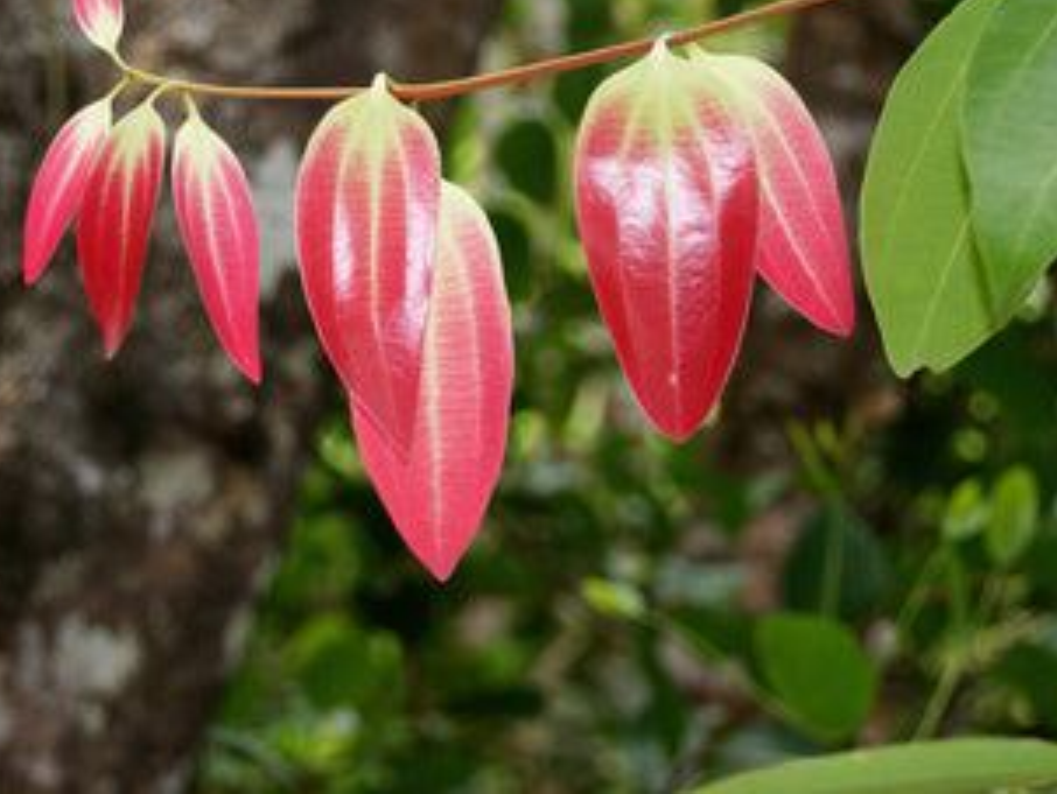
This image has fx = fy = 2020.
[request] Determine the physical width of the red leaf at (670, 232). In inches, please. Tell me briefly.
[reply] The width of the red leaf at (670, 232) is 1.2in.
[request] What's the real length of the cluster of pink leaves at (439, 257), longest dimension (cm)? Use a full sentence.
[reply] The actual length of the cluster of pink leaves at (439, 257) is close to 14.5cm.
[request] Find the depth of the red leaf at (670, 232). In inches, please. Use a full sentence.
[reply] Looking through the camera, the red leaf at (670, 232) is about 13.7in away.
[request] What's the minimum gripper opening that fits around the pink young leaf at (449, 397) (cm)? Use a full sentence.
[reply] From the image, the width of the pink young leaf at (449, 397) is estimated at 2.7cm.
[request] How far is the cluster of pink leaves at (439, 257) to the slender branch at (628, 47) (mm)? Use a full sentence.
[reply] The distance from the cluster of pink leaves at (439, 257) to the slender branch at (628, 47) is 53mm.
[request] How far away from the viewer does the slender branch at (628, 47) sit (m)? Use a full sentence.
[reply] The distance between the lens and the slender branch at (628, 47) is 0.363m.
